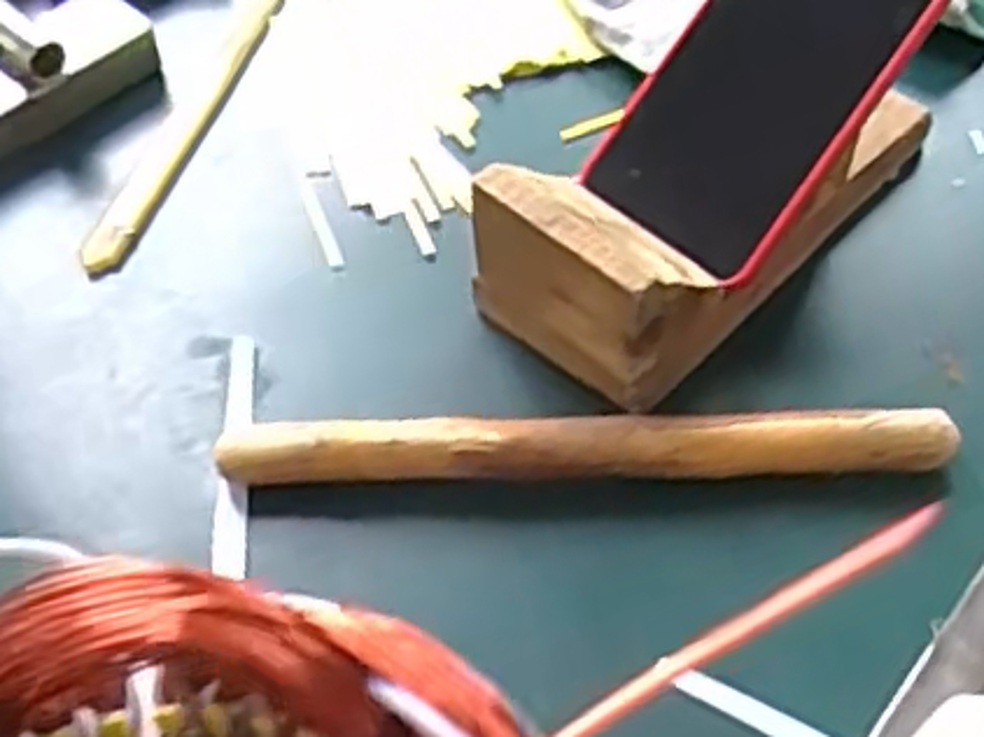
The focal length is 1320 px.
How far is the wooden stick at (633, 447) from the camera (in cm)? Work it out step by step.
Opposite edges: (216, 452), (961, 438)
Real size ≈ 25.6 cm
Size in pixels = √((961 - 216)² + (452 - 438)²) = 745 px
Distance = focal length × real size / size in pixels = 1320 × 25.6 / 745 = 45.4 cm
